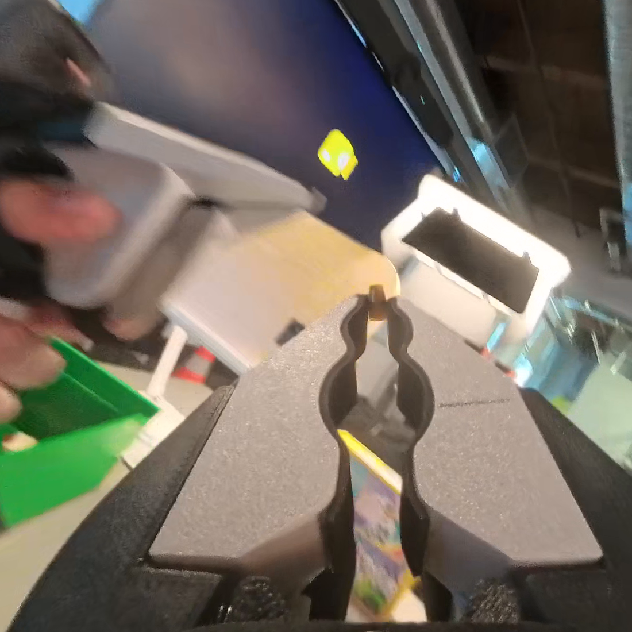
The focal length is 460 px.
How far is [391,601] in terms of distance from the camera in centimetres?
50.8

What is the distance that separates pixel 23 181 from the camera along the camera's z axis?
14.9cm

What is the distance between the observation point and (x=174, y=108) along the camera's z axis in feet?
4.81

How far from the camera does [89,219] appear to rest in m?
0.15

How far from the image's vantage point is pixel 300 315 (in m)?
0.61

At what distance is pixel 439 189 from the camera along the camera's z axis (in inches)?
22.30

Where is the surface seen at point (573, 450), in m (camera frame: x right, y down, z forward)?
(0.045, 0.024, 0.074)

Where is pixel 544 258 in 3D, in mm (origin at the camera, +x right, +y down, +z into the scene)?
(280, -68, 530)

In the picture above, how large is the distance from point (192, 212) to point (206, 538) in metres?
0.13

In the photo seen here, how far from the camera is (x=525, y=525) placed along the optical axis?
0.06m

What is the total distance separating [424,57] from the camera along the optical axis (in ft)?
10.89

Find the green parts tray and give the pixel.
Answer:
(67, 434)
